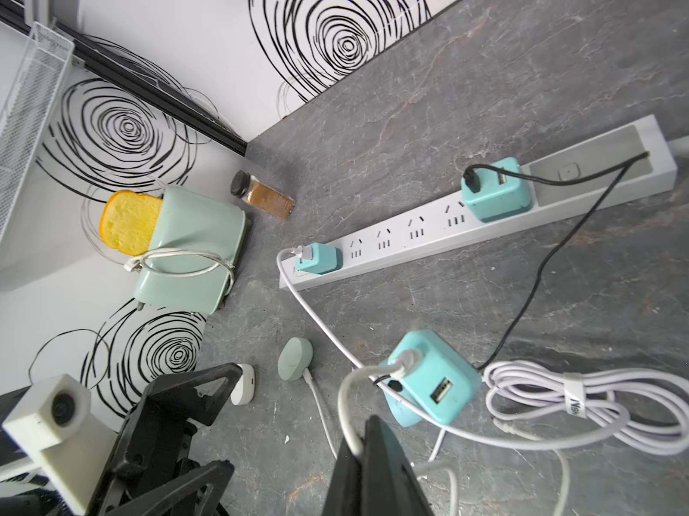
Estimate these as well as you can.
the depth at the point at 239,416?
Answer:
0.375 m
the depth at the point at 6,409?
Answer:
0.163 m
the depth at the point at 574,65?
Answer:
0.290 m
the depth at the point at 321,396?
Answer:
0.322 m
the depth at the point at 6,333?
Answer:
0.522 m
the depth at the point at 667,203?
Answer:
0.239 m
